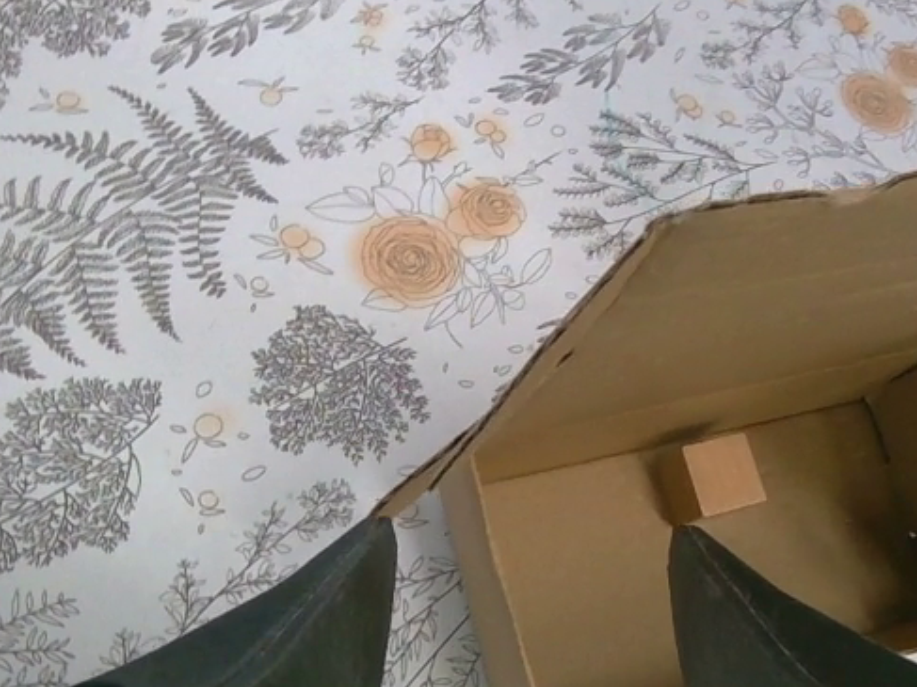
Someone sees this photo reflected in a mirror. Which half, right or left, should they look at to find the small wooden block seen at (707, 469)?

left

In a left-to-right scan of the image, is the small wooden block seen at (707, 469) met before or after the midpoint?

after

